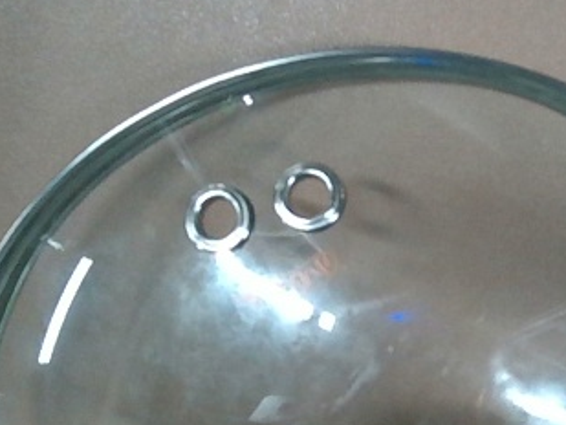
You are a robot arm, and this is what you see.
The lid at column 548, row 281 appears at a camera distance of 0.181 m.
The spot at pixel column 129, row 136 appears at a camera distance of 0.201 m.
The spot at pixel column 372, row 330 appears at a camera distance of 0.196 m.
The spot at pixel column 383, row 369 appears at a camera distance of 0.195 m.
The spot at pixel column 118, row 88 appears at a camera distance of 0.201 m.
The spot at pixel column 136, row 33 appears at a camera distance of 0.197 m.
